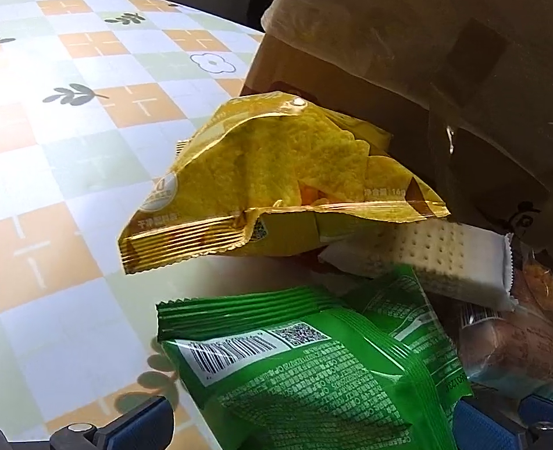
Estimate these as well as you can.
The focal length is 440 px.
The depth at the surface at 444,283 is 21.1 centimeters.
The range from the camera to the surface at 498,276 is 20.7 centimeters.
The estimated distance from the surface at 325,91 to the surface at 240,286 is 14.0 centimeters.
